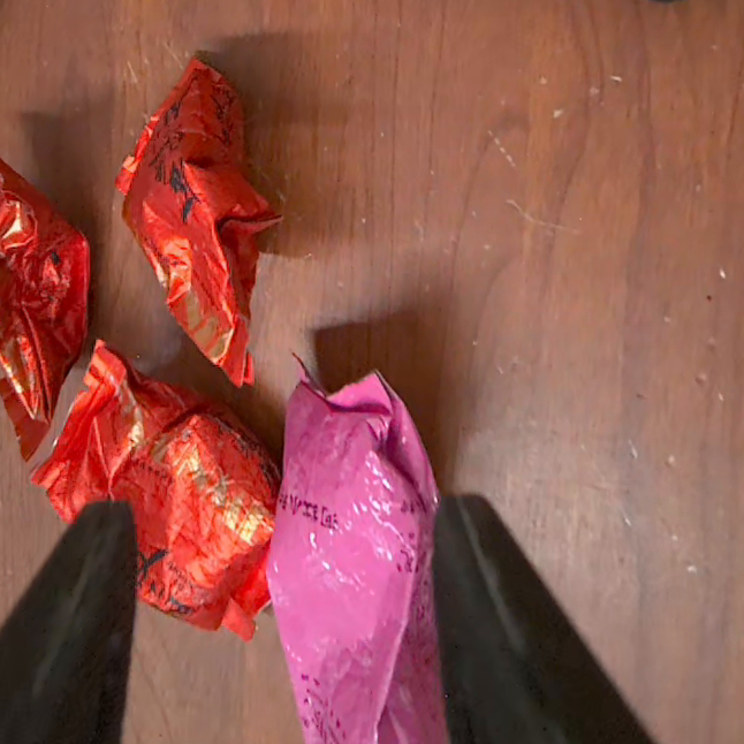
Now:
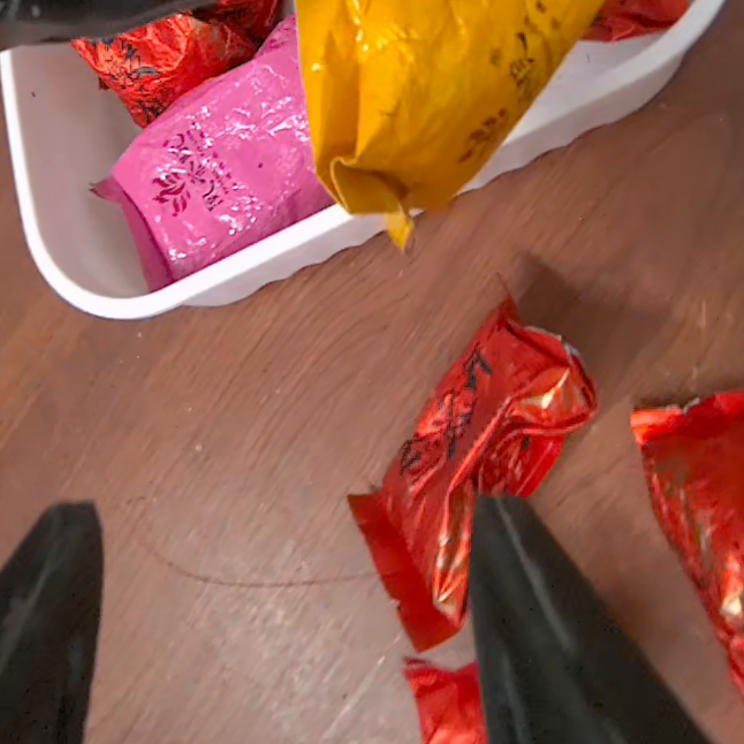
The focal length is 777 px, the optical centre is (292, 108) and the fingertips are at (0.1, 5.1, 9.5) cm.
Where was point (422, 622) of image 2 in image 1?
[29, 439]
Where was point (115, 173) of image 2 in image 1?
out of view
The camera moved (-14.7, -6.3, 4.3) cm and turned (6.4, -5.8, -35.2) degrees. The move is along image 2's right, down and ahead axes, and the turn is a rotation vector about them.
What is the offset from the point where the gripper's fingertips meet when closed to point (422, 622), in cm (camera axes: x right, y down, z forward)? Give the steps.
Same point in image 1: (29, 439)
Lens distortion: small
Without the rotation = (29, 439) rotated by (-6.4, 5.8, 35.2) degrees = (-66, 331)
Disparity in x = -66 - 422 = -488 px
Pixels from centre = -66 - 292 = -358 px
Depth = (focal length * move right - pixels from centre * move ahead) / disparity = (777 * (-14.7) - (-358) * 4.3) / (-488) = (-11421.9 - (-1539.4)) / (-488) = -9882.5 / (-488) = 20.3 cm
Right of the camera: about 3.4 cm
Down from the camera: about 12.6 cm
From the fingertips = (right, down, depth) - fingertips = (3.4, 12.6, 20.3) - (0.1, 5.1, 9.5) = (3.3, 7.5, 10.8) cm
Is that point where the fingertips would close? no
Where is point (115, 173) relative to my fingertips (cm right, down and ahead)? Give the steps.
Same point in image 1: out of view, so can't triangulate
Estimated depth: about 29.5 cm
Right of the camera: about -6.7 cm
Down from the camera: about 2.3 cm
From the fingertips = (right, down, depth) - fingertips = (-6.7, 2.3, 29.5) - (0.1, 5.1, 9.5) = (-6.8, -2.8, 20.0) cm
Is that point where the fingertips would close? no
